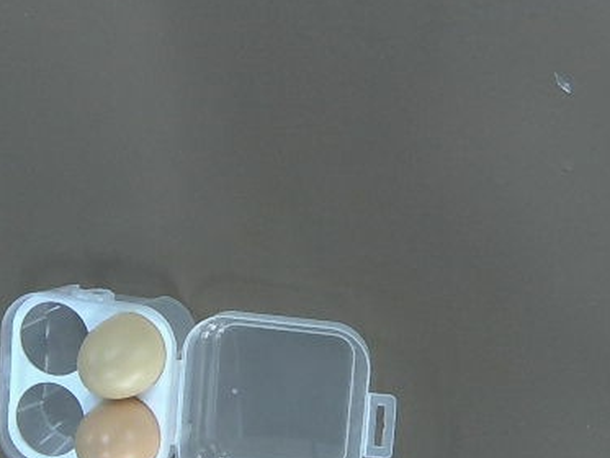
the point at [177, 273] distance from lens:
17.5 inches
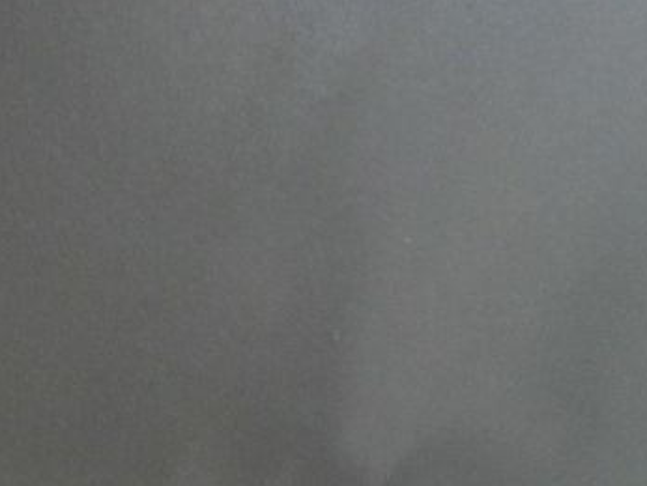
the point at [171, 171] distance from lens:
5.9 inches
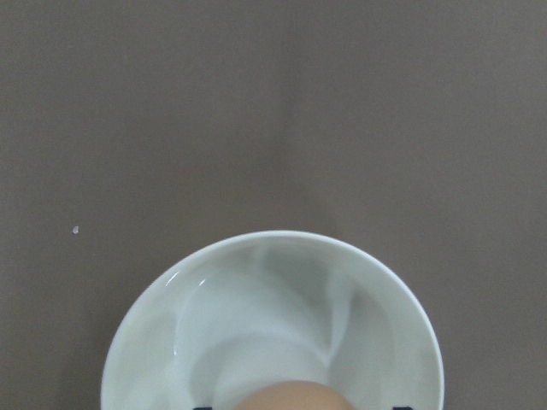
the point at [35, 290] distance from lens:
6.8 inches
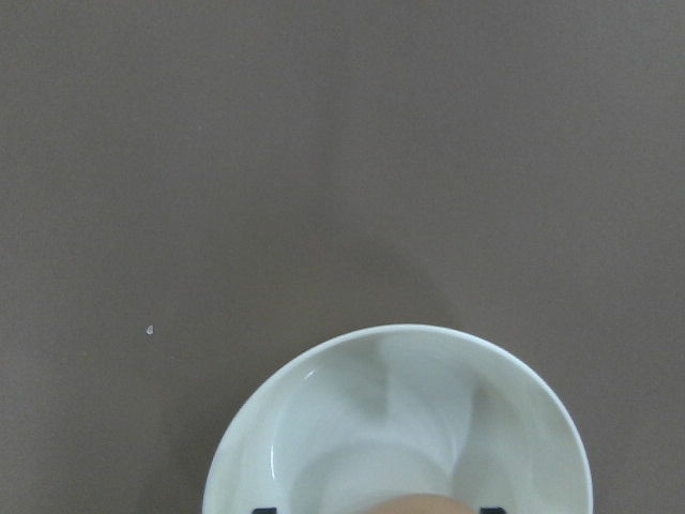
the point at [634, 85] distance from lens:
7.7 inches
